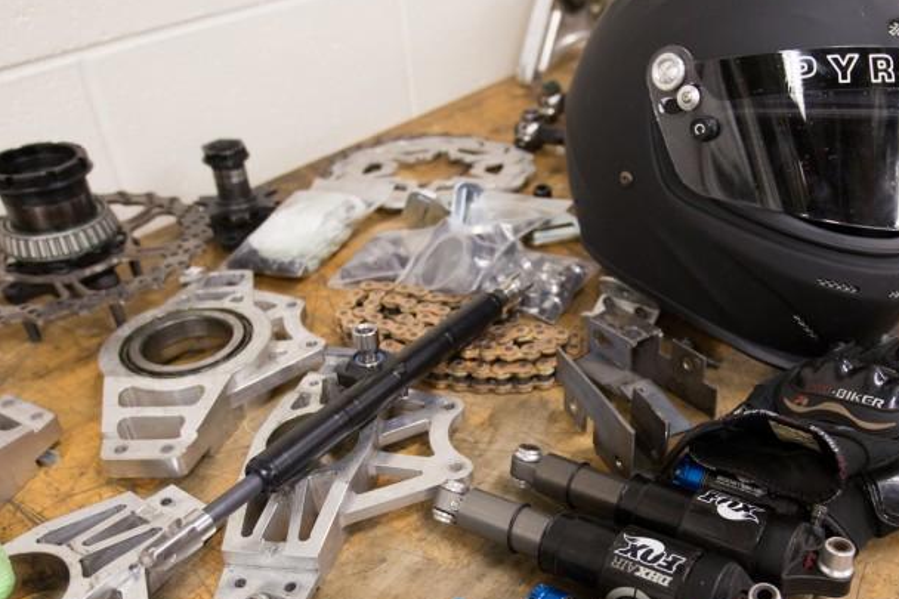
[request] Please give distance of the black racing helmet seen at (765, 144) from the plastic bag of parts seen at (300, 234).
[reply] 34.2 cm.
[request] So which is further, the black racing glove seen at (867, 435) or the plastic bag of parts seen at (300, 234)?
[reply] The plastic bag of parts.
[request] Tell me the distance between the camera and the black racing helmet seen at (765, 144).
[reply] 50.3 cm.
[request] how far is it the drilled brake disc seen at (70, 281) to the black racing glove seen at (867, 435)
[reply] 47.6 cm.
